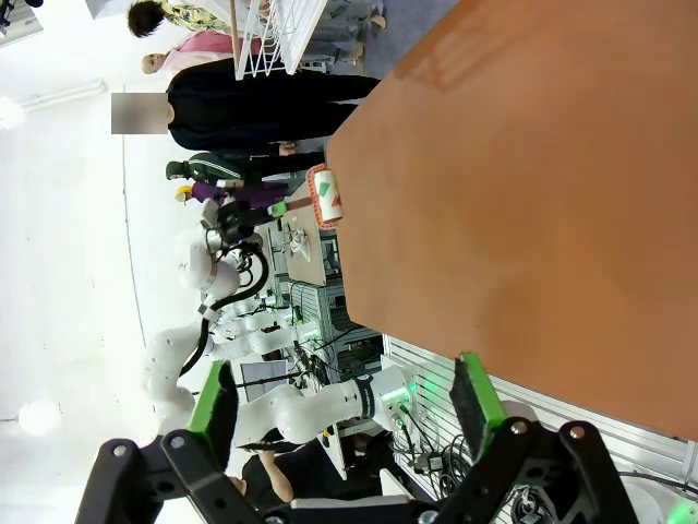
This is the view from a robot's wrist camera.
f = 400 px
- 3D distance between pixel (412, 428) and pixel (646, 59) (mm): 1056
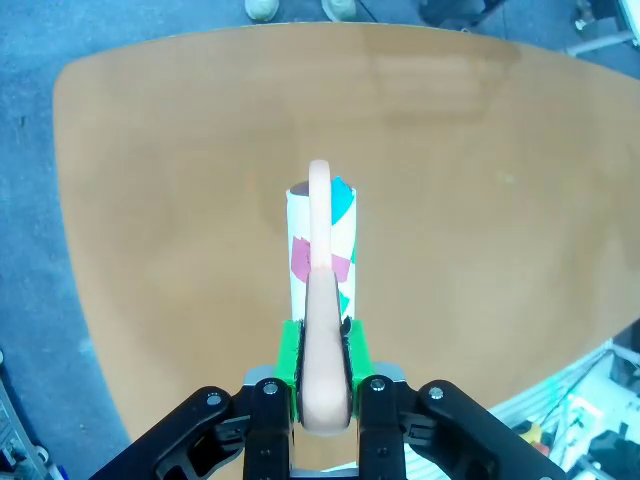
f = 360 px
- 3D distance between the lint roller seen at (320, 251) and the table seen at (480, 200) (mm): 375
